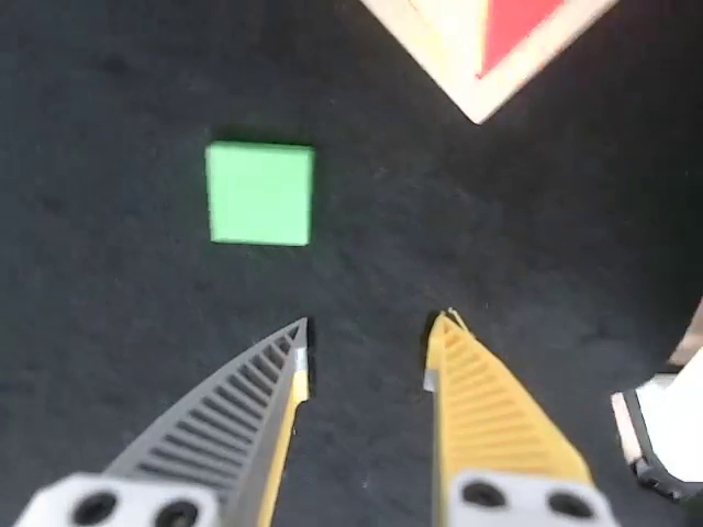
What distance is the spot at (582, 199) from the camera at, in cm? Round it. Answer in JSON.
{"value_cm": 19}
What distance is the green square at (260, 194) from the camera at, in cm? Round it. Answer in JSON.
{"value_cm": 17}
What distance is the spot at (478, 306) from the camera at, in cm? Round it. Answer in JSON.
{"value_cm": 21}
